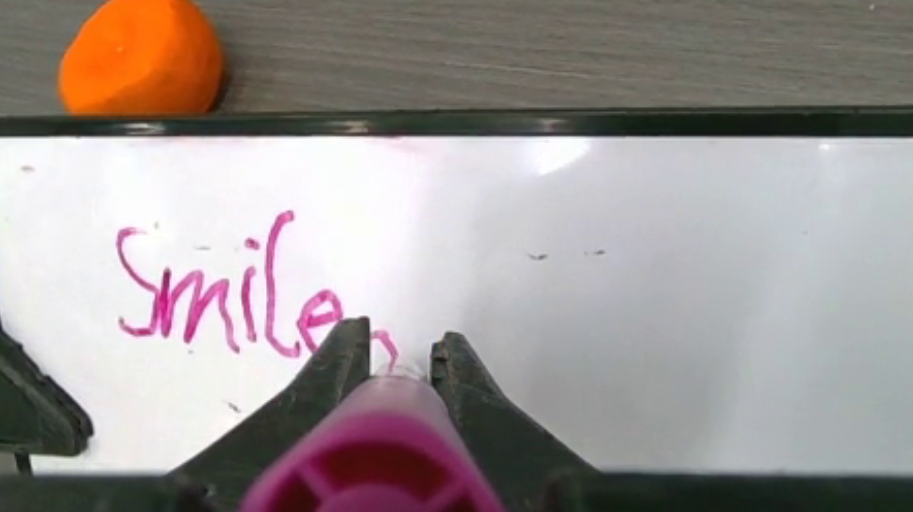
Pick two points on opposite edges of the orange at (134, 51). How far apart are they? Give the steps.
Actual size ≈ 7.7 cm
Opposite edges: (67, 51), (222, 51)
Size in the image = 222 - 67 = 155 px
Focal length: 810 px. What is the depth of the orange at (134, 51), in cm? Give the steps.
Depth = focal length · actual size / size in the image = 810 · 7.7 / 155 = 40.2 cm
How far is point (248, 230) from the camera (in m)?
0.210
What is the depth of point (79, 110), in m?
0.389
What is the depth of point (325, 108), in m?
0.395
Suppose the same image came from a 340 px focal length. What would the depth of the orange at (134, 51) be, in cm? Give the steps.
Depth = focal length · actual size / size in the image = 340 · 7.7 / 155 = 16.9 cm
